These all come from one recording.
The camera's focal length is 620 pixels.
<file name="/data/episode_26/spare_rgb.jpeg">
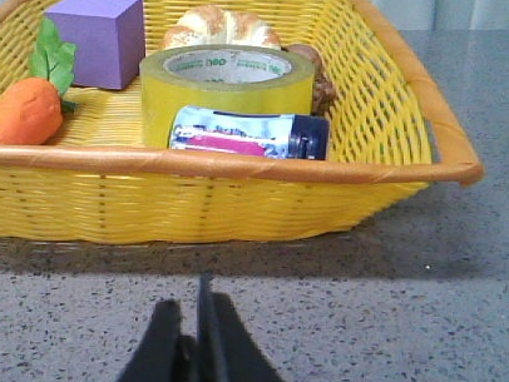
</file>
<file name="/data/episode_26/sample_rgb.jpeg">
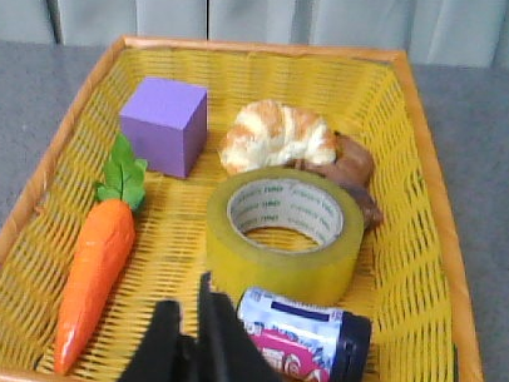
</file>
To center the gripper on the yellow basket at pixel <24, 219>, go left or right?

left

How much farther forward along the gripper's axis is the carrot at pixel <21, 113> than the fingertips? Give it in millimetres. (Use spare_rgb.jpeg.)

266

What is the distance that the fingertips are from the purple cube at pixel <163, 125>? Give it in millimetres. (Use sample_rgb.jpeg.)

395

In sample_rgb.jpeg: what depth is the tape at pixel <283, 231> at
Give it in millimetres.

496

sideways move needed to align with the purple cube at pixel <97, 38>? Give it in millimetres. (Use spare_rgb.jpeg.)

left 72

